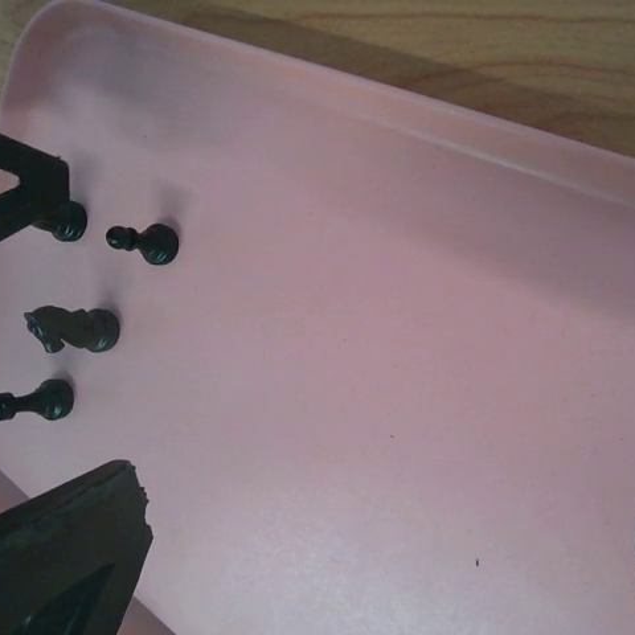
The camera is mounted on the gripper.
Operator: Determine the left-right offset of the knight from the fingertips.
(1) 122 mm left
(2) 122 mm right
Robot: (1) 122 mm left
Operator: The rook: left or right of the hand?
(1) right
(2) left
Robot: (2) left
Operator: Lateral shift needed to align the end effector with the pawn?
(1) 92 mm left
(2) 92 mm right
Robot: (1) 92 mm left
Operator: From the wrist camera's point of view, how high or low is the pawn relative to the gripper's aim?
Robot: 15 mm up.
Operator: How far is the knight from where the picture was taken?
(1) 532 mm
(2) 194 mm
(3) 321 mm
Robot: (2) 194 mm
